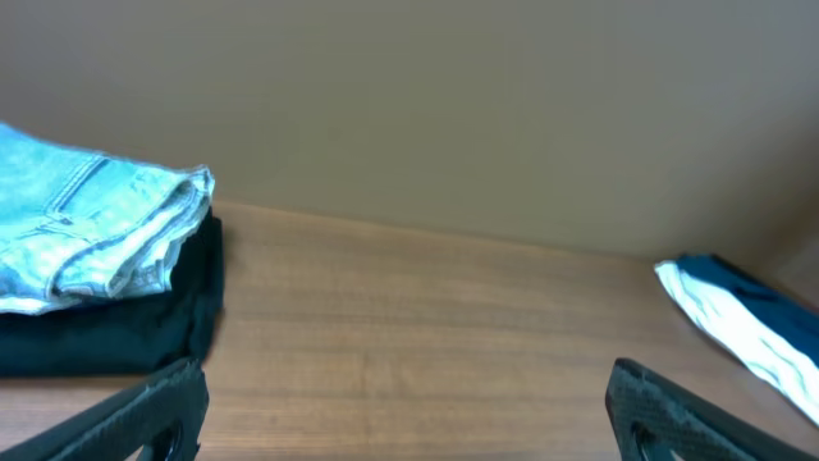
Along where the gripper points, the separation between its tips and the black garment seen at (115, 337) is 17 cm.
The left-right offset of the black garment seen at (115, 337) with respect to the end effector is 22 cm left.
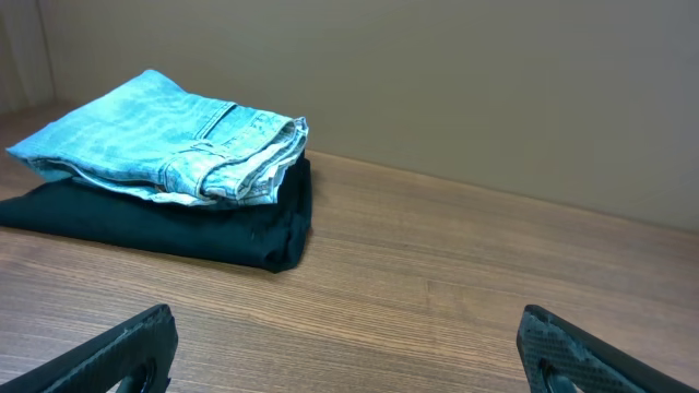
Along where the gripper points, the separation between its tips and the black garment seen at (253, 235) is 22 cm.
The left-right offset of the black garment with respect to the end effector is 9 cm left.
